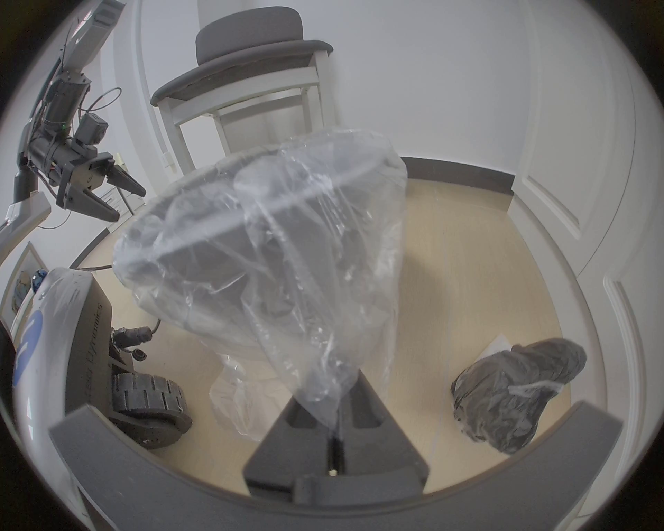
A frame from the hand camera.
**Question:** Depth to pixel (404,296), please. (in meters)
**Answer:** Roughly 0.300m.

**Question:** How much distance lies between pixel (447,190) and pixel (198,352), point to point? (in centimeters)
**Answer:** I get 89.4cm.

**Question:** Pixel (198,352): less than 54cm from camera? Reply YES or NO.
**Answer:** YES

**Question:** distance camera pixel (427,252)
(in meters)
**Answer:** I'd estimate 0.369m.

